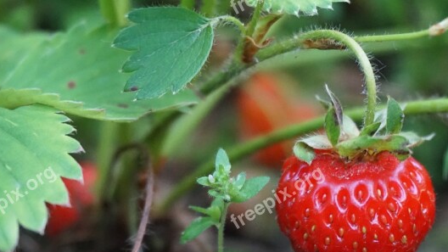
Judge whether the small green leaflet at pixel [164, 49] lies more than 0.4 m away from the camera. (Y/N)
N
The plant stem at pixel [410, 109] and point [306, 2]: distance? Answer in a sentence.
The segment joining the plant stem at pixel [410, 109] and point [306, 2] has a length of 0.029 m.
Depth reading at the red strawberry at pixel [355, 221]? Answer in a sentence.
The z-distance from the camera to the red strawberry at pixel [355, 221] is 0.167 m.
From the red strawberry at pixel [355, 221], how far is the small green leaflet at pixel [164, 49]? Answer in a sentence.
The red strawberry at pixel [355, 221] and the small green leaflet at pixel [164, 49] are 0.042 m apart.
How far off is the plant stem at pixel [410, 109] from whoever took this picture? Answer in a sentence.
From the lens, the plant stem at pixel [410, 109] is about 0.183 m away.
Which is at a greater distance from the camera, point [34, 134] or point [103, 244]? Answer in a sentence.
Of point [34, 134] and point [103, 244], the one sitting further away is point [103, 244].
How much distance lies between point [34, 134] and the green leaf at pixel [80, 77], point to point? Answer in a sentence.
The direct distance between point [34, 134] and the green leaf at pixel [80, 77] works out to 0.024 m.
